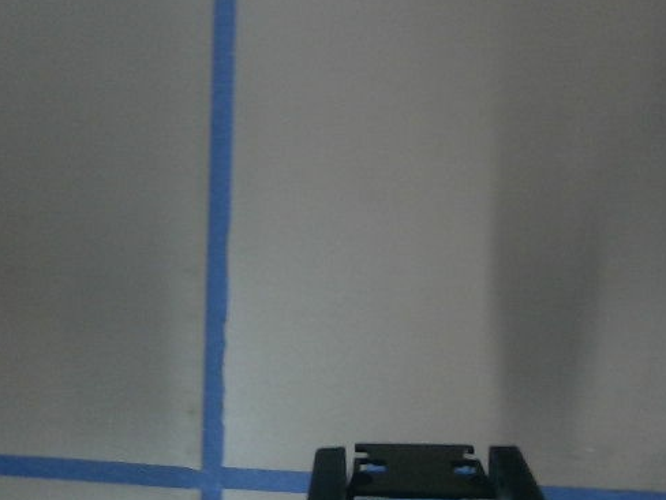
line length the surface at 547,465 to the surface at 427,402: 0.061 meters
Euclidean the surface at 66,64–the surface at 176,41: 0.050 meters
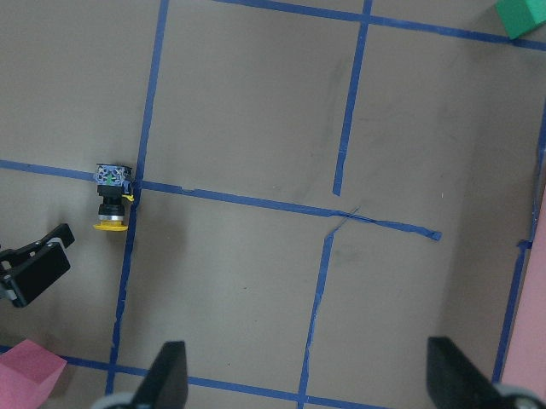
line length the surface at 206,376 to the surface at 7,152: 0.381 meters
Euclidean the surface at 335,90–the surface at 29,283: 0.386 meters
